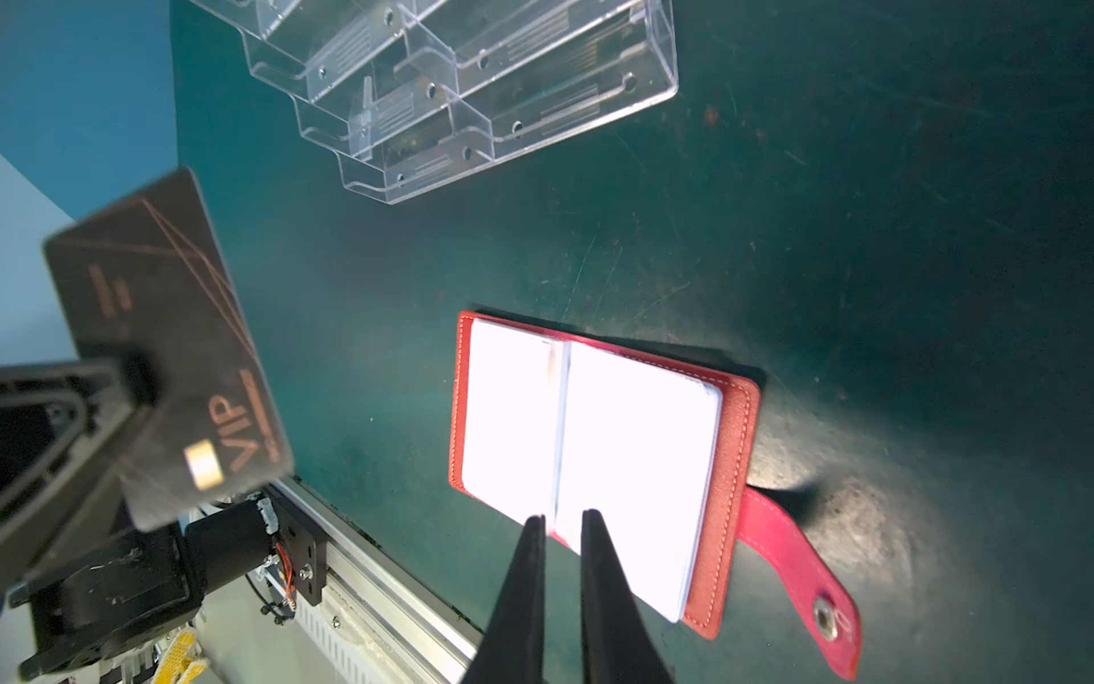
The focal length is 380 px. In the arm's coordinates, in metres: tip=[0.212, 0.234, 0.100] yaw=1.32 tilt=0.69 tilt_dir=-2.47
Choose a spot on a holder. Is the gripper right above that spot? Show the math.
Holder: pixel (592, 450)
Where the gripper would land: (655, 443)
Offset right in the image ≈ -0.032 m
Offset up in the image ≈ -0.010 m
Image right, in the arm's axes = (cos(yaw), sin(yaw)) = (cos(1.32), sin(1.32)) = (0.248, 0.969)
Image up, in the arm's axes = (-sin(yaw), cos(yaw)) = (-0.969, 0.248)
Move = offset right · image right + offset up · image up = -0.032 · (0.248, 0.969) + (-0.010) · (-0.969, 0.248) = (0.002, -0.033) m
Goal = tip + move = (0.212, 0.234) + (0.002, -0.033) = (0.214, 0.201) m
Length of the move = √(0.002² + (-0.033)²) = 0.033 m
Lined up (within 0.02 m)? 0.033 ≥ 0.02, so no
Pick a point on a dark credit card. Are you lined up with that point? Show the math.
Dark credit card: pixel (166, 355)
Where the gripper would land: (655, 443)
Offset right in the image ≈ -0.092 m
Offset up in the image ≈ 0.042 m
Image right, in the arm's axes = (cos(yaw), sin(yaw)) = (cos(1.32), sin(1.32)) = (0.248, 0.969)
Image up, in the arm's axes = (-sin(yaw), cos(yaw)) = (-0.969, 0.248)
Move = offset right · image right + offset up · image up = -0.092 · (0.248, 0.969) + 0.042 · (-0.969, 0.248) = (-0.064, -0.079) m
Goal = tip + move = (0.212, 0.234) + (-0.064, -0.079) = (0.148, 0.155) m
Length of the move = √((-0.064)² + (-0.079)²) = 0.102 m
Lined up (within 0.02 m)? 0.102 ≥ 0.02, so no
